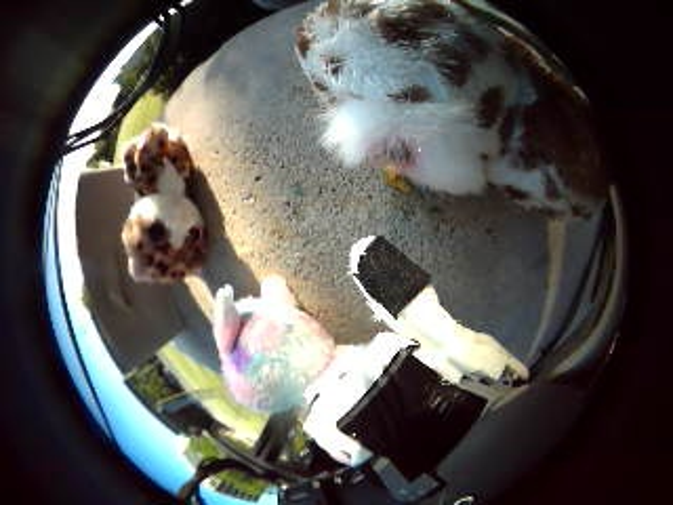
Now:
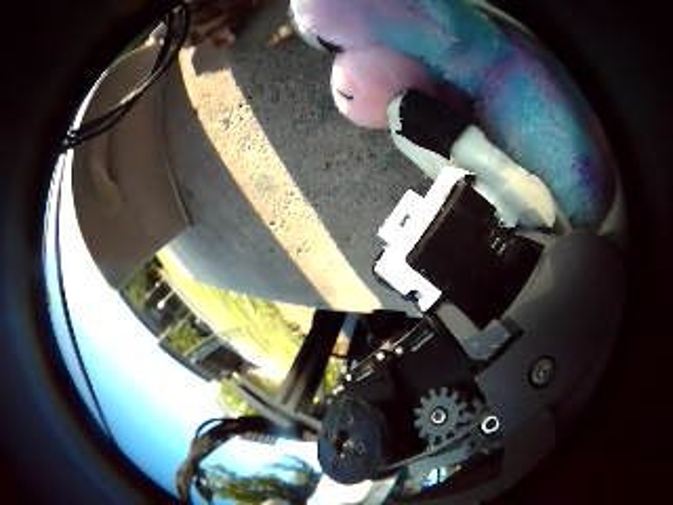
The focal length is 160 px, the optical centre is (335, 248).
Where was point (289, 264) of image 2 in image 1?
hidden
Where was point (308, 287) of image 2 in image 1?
hidden
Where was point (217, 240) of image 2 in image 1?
[206, 347]
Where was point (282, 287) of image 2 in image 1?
hidden
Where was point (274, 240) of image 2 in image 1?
hidden
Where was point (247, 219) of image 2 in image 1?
hidden
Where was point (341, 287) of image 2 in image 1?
hidden
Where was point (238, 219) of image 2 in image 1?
hidden
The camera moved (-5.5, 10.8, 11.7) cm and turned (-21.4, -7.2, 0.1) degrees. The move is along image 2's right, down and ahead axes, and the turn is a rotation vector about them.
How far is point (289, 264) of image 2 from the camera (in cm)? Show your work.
Match in image 1: hidden, so can't triangulate
Estimated depth ≈ 17.4 cm
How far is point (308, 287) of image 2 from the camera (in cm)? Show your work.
Match in image 1: hidden, so can't triangulate
Estimated depth ≈ 19.2 cm
